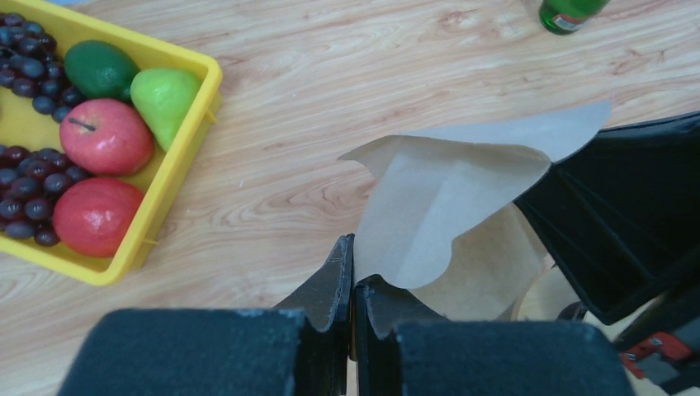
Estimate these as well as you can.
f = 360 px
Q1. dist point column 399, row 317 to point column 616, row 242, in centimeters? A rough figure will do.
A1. The distance is about 9 centimeters.

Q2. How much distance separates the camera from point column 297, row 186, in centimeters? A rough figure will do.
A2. 41 centimeters from the camera.

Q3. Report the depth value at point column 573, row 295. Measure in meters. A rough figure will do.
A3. 0.28 meters from the camera.

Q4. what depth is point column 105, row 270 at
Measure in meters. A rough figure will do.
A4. Point column 105, row 270 sits about 0.33 meters away.

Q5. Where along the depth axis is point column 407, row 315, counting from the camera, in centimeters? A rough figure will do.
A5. Approximately 7 centimeters.

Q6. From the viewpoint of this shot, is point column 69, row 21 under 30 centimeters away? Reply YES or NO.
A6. NO

